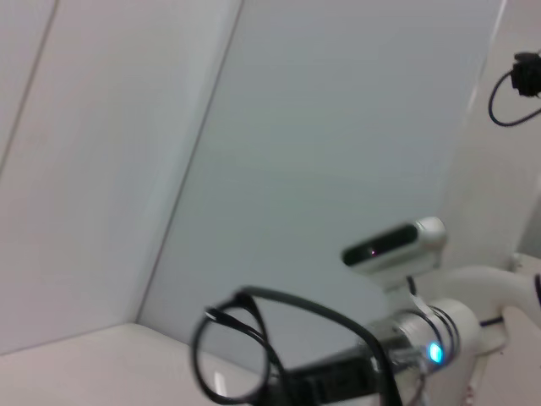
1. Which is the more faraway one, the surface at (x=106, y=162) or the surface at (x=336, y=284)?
surface at (x=336, y=284)
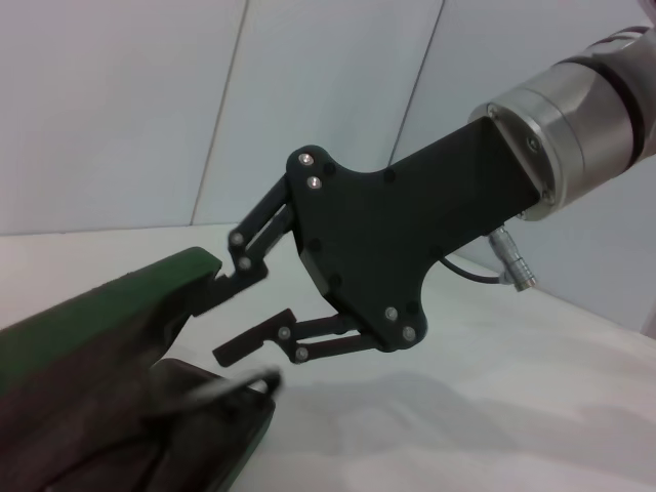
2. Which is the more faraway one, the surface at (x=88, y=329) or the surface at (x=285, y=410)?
surface at (x=285, y=410)
